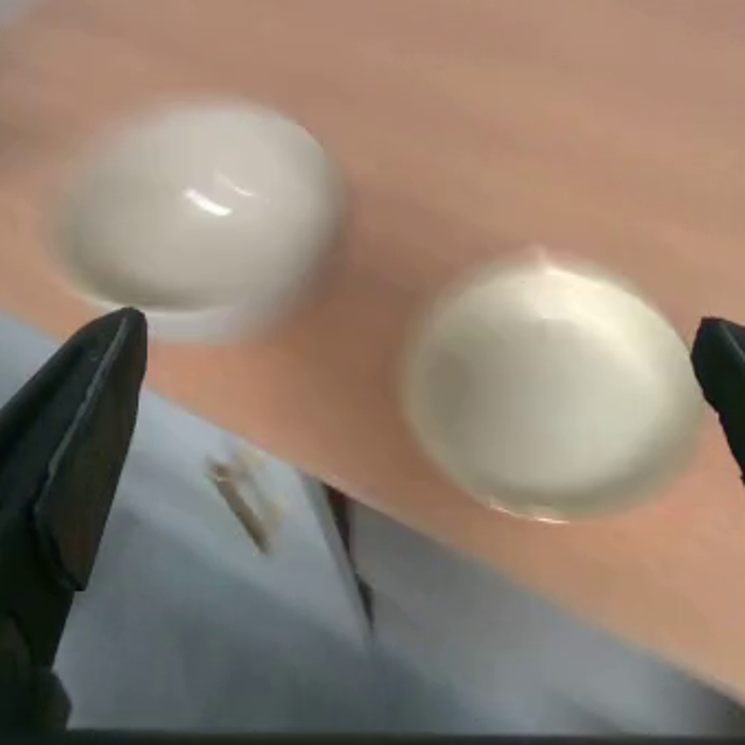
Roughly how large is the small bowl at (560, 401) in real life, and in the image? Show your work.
Actual size ≈ 14.8 cm
Edge pixels: (450, 291), (652, 493)
Size in the image = √((652 - 450)² + (493 - 291)²) = 286 px
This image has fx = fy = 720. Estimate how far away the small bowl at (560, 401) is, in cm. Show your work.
Depth = focal length · actual size / size in the image = 720 · 14.8 / 286 = 37.3 cm
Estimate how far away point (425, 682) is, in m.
0.95
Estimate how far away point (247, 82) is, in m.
0.51
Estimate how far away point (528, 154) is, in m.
0.47
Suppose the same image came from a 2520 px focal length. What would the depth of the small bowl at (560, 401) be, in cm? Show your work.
Depth = focal length · actual size / size in the image = 2520 · 14.8 / 286 = 130.4 cm
